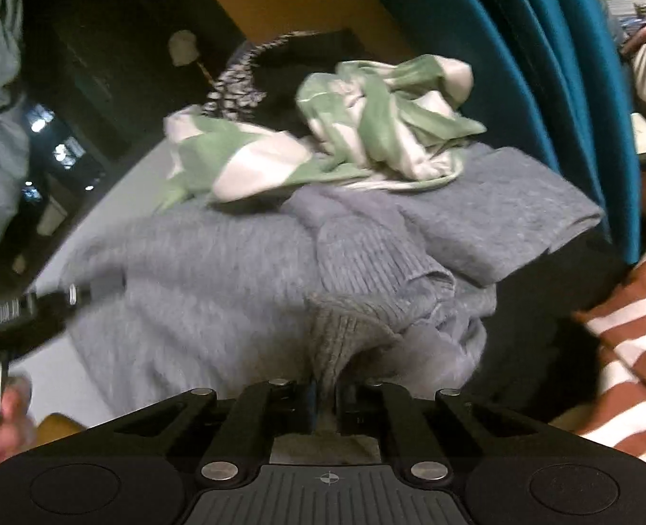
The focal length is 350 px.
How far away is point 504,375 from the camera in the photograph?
19.7cm

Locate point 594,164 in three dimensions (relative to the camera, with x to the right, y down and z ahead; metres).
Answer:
(0.287, -0.109, 0.292)

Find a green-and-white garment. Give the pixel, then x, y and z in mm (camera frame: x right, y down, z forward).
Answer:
(380, 125), at (41, -98, 241)

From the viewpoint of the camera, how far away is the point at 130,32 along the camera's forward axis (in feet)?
4.383

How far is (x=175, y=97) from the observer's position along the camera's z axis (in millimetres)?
1534

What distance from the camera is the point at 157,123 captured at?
5.248 feet

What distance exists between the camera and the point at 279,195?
0.240 m

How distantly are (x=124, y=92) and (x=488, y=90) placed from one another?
1.846 meters

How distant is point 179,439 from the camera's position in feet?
0.206

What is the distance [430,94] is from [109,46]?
1.889 meters

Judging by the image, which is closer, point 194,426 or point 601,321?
point 194,426

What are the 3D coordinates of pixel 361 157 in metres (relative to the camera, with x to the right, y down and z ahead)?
(0.028, -0.077, 0.253)

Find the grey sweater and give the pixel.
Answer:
[228, 283]

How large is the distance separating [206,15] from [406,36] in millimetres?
1530

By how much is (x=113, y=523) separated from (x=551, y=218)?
0.888 feet

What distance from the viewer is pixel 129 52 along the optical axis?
4.571 feet

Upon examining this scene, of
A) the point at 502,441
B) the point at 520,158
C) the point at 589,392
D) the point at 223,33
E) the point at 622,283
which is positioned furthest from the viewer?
the point at 223,33

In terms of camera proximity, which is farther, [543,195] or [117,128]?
[117,128]

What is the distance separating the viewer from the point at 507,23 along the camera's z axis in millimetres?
202
